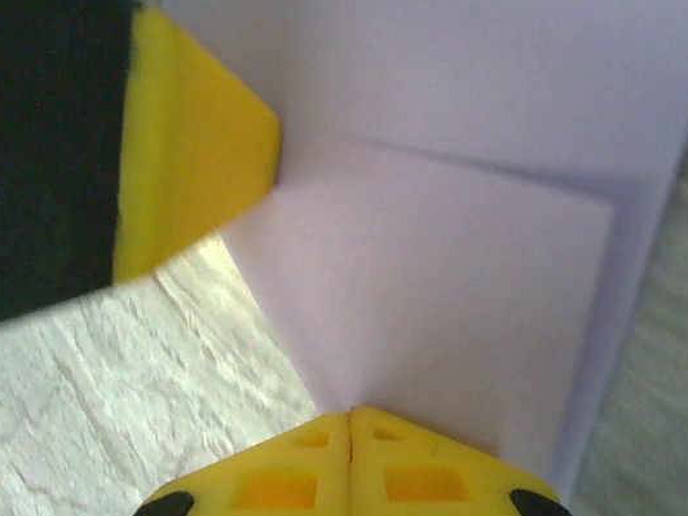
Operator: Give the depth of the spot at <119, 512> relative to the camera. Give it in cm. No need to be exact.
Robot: Its depth is about 15 centimetres.
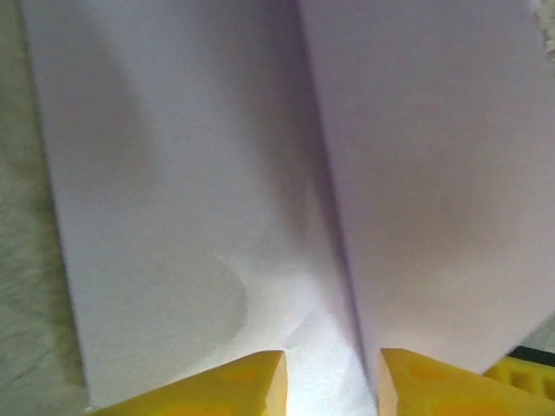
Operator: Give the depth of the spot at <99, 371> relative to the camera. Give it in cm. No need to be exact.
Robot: Its depth is about 8 centimetres.
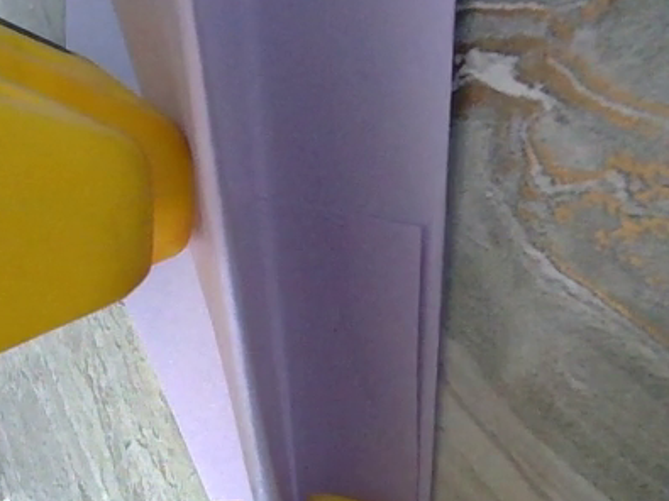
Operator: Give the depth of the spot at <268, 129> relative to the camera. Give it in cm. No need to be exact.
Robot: Its depth is about 9 centimetres.
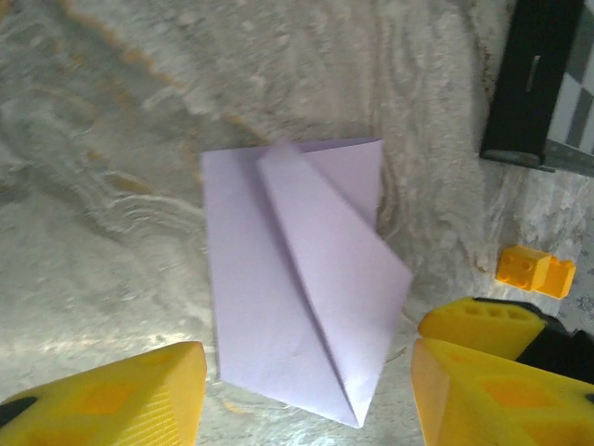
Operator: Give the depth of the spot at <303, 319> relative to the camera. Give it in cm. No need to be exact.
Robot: Its depth is about 19 centimetres.
